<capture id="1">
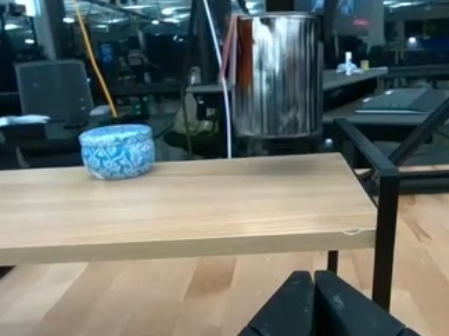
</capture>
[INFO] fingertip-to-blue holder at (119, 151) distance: 307 mm
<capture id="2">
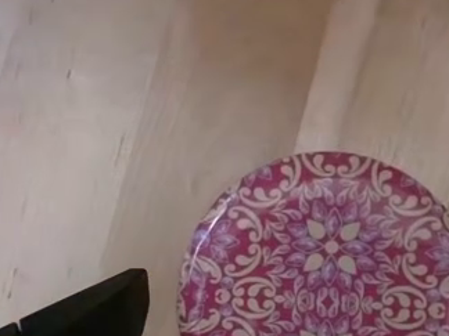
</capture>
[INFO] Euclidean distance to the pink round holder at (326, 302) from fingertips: 20 mm
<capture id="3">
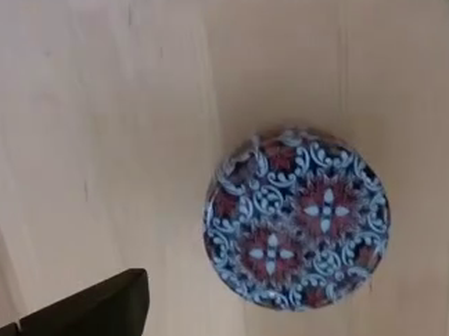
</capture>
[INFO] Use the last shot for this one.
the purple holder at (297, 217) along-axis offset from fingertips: 37 mm
